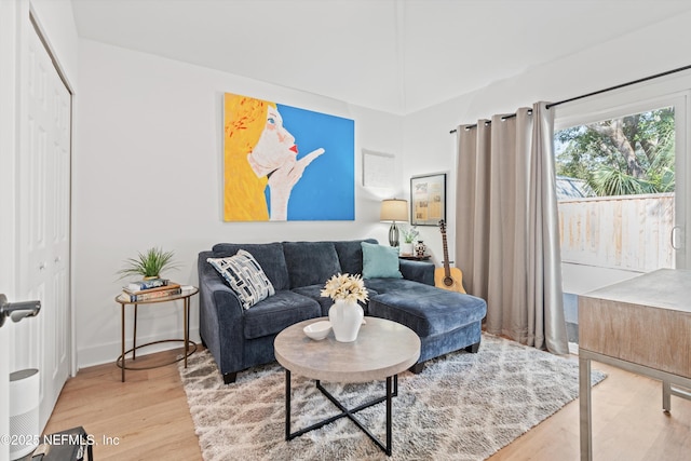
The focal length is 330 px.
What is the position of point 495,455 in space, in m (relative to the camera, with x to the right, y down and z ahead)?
(0.71, 1.07, 1.58)

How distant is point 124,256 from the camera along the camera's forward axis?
2730mm

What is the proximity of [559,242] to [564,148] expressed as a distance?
886mm

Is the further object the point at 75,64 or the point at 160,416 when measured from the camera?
the point at 75,64

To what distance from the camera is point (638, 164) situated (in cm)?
264

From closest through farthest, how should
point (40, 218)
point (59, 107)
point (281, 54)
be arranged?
point (40, 218)
point (59, 107)
point (281, 54)

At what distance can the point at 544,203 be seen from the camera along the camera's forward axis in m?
2.92

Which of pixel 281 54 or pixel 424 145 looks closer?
pixel 281 54

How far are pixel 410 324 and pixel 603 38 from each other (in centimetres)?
271

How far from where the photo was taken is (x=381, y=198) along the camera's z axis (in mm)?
4367

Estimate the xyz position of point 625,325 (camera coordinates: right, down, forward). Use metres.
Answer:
(0.89, 0.30, 1.06)

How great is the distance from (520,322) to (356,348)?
6.65ft

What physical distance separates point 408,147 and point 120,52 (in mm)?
3220

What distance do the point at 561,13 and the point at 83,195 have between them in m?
3.79

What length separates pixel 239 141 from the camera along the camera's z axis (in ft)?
10.6

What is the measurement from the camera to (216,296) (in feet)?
7.47

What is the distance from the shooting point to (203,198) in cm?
310

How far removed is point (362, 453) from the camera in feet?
5.15

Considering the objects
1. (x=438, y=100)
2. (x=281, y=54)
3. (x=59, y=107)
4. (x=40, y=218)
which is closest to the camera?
(x=40, y=218)

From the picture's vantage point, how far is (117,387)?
226 cm

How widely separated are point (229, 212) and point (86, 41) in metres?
1.69

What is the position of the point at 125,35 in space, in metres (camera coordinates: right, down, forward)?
(-1.71, -1.52, 2.59)

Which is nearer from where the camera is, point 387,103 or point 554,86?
point 554,86
